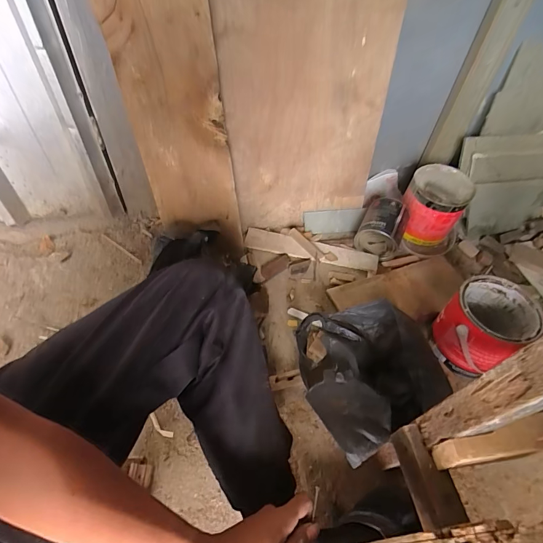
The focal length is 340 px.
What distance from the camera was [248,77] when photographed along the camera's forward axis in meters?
0.66

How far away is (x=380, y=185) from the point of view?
3.378 ft

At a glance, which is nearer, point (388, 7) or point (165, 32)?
point (165, 32)

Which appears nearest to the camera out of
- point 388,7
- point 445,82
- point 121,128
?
point 388,7

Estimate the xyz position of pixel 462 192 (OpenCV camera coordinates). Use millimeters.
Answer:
(487, -202, 870)

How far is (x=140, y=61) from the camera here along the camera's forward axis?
0.59 metres

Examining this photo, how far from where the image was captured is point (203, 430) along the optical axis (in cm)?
45.9

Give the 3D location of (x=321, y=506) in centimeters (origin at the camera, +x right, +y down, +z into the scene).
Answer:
(8.2, 38.6, 56.8)

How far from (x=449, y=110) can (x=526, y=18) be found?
0.722 feet

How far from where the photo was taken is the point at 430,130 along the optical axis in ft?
3.10

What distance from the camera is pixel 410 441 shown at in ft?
1.50

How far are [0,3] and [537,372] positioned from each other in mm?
966

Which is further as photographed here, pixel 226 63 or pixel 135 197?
pixel 135 197

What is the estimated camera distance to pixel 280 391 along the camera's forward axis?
2.295 ft

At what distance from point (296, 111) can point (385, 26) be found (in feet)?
0.75

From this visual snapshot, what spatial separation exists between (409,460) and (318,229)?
61.9 cm

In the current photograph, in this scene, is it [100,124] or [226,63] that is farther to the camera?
[100,124]

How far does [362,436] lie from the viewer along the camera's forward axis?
1.759 feet

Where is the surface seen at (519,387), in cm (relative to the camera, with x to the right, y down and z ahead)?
(22.1, 10.3, 30.6)

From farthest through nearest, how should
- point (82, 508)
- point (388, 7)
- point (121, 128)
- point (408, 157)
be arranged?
point (408, 157) > point (121, 128) > point (388, 7) > point (82, 508)

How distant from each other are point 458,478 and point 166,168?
2.618 feet

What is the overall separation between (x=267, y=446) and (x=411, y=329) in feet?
1.12

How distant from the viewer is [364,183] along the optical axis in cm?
92.3
